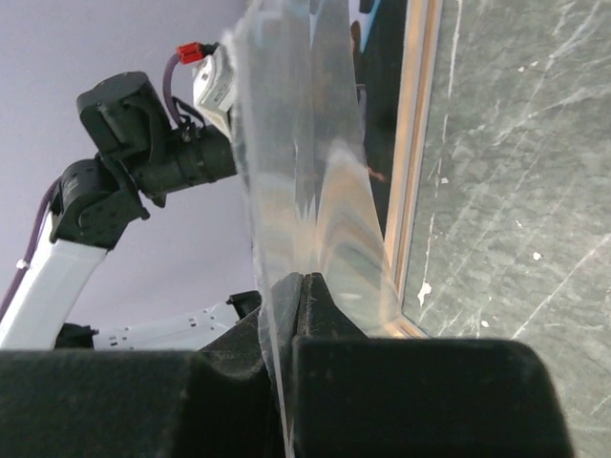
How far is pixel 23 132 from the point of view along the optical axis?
2.212 feet

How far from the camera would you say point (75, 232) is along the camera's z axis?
0.407 meters

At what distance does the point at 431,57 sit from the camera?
0.375 m

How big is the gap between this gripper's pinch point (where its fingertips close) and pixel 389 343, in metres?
0.116

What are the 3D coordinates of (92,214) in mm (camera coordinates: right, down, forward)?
(-202, -14, 399)

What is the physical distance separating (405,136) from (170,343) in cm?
41.2

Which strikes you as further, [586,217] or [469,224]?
[469,224]

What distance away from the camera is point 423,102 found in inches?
15.54

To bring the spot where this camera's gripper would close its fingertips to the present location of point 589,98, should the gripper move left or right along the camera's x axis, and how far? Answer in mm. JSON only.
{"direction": "right", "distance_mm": 189}

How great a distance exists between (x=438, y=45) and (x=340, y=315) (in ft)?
1.143

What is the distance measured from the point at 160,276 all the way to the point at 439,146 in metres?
0.681

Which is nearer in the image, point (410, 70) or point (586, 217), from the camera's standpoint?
point (586, 217)

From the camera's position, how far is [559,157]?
0.293m

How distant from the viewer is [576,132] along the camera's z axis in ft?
0.915

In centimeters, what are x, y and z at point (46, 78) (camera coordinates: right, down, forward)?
(-40.7, -23.6, 66.0)

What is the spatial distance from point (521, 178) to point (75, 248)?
416 mm

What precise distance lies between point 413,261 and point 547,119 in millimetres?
212

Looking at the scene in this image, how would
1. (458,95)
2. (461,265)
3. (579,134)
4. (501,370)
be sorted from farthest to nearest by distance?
(461,265) → (458,95) → (579,134) → (501,370)

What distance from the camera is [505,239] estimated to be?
34.8 centimetres

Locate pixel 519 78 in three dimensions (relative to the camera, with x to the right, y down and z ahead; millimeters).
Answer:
(164, -115, 307)

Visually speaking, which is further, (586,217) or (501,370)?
(586,217)

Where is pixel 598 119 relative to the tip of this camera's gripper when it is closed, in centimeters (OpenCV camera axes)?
(19.4, -9.1, 11.5)

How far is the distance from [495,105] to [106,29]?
625mm

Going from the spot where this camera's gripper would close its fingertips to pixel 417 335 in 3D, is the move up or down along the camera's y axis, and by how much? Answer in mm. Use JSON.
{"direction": "down", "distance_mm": 107}

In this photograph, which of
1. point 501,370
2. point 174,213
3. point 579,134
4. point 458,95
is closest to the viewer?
point 501,370

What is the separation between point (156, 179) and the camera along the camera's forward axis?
41.4cm

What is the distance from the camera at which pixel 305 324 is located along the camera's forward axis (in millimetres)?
93
